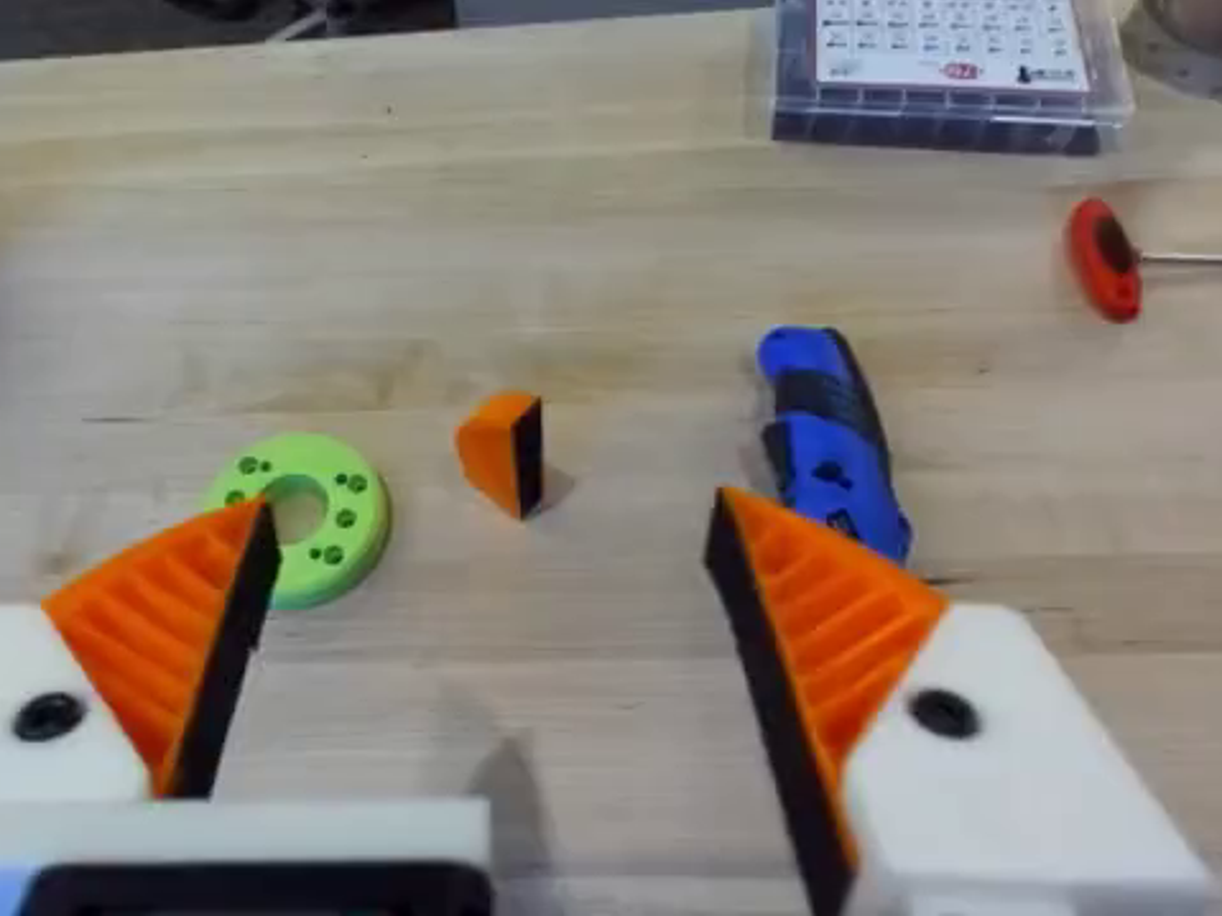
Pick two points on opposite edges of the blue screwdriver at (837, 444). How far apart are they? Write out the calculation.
Real size ≈ 5.2 cm
Edge pixels: (769, 464), (882, 432)
Apparent size = sqrt((882 - 769)^2 + (464 - 432)^2) = 117 px
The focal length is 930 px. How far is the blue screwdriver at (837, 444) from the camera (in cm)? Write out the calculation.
Depth = focal length * real size / apparent size = 930 * 5.2 / 117 = 41.3 cm
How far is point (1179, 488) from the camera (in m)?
0.438
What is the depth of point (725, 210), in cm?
54.8
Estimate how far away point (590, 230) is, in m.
0.550
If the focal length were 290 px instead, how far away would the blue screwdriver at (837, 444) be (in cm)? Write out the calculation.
Depth = focal length * real size / apparent size = 290 * 5.2 / 117 = 12.9 cm
